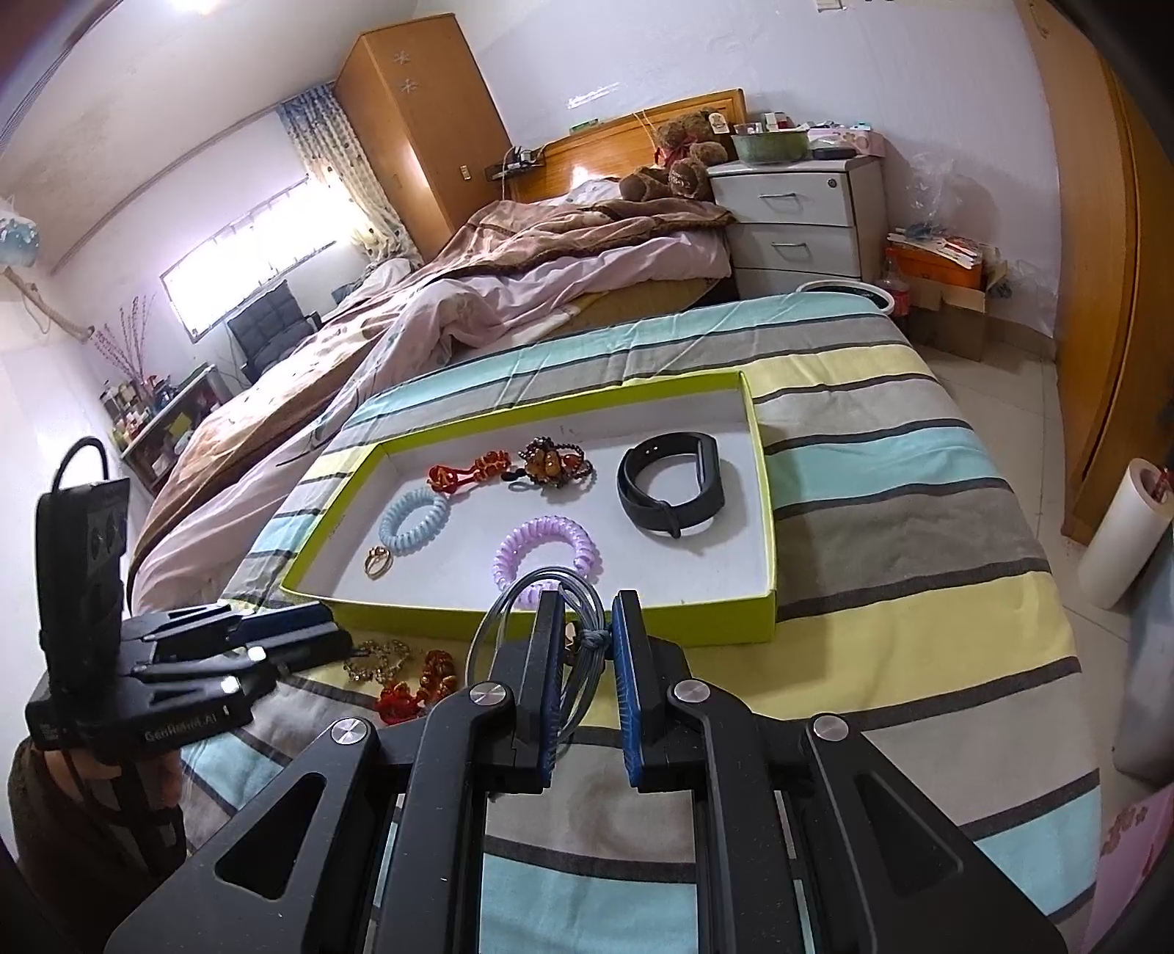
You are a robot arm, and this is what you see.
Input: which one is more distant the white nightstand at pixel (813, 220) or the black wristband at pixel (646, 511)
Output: the white nightstand
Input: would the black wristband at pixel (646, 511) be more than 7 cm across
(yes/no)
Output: no
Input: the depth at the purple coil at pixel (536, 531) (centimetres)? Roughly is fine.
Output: 24 cm
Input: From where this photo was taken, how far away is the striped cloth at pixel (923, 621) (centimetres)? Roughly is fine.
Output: 14 cm
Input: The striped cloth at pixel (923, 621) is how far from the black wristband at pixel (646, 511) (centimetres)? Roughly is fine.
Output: 13 cm
